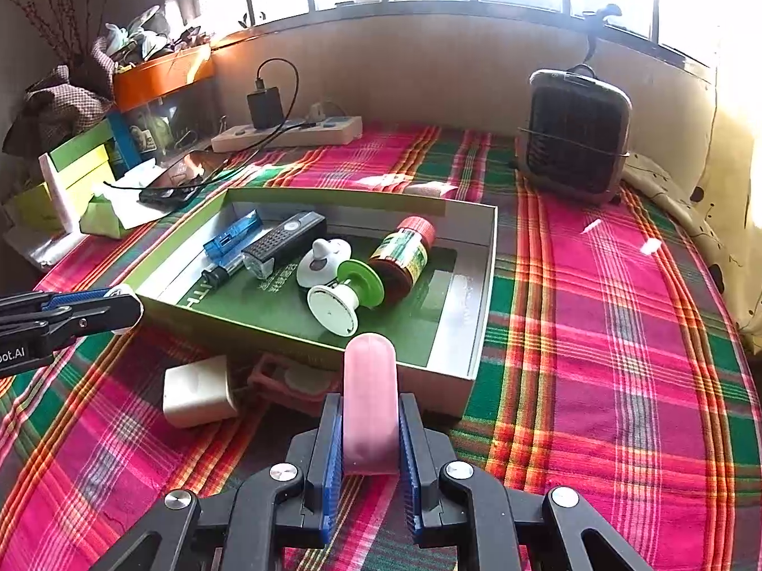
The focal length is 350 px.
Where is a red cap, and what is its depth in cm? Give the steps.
Position in the image: (419, 225)
Edge pixels: (405, 219), (434, 239)
Apparent span = sqrt((434 - 405)^2 + (239 - 219)^2) = 35 px
True span: about 2.4 cm
Distance from the camera = focal length * true span / apparent span = 350 * 2.4 / 35 = 24.0 cm
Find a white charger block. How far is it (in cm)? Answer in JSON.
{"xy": [197, 391], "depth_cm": 16.3}
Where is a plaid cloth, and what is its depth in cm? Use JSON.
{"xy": [614, 388], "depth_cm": 16.0}
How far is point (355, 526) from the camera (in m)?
0.131
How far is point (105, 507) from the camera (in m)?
0.132
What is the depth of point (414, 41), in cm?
41.0
